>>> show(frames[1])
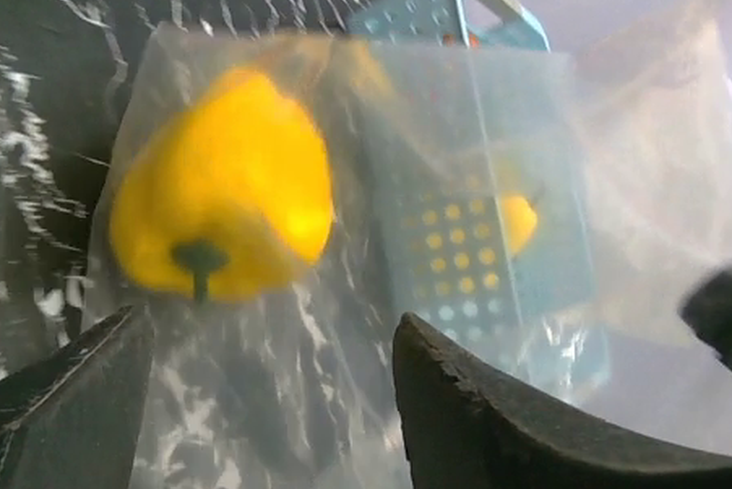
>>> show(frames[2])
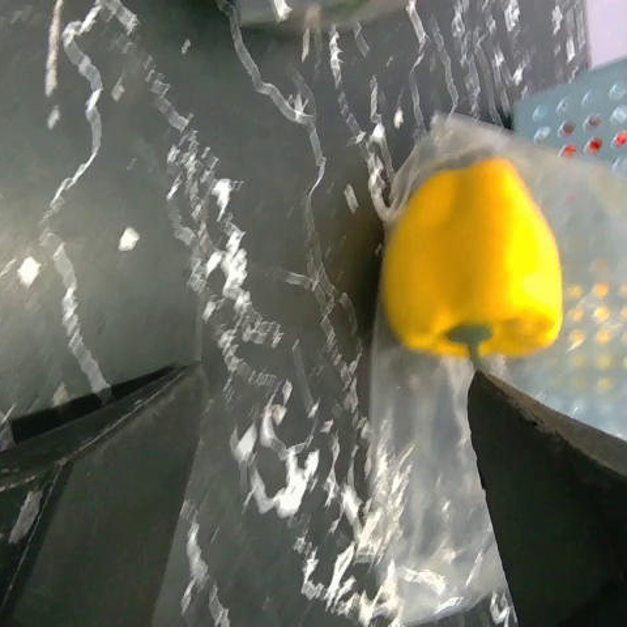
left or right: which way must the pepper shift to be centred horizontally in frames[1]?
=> right
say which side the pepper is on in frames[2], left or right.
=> right
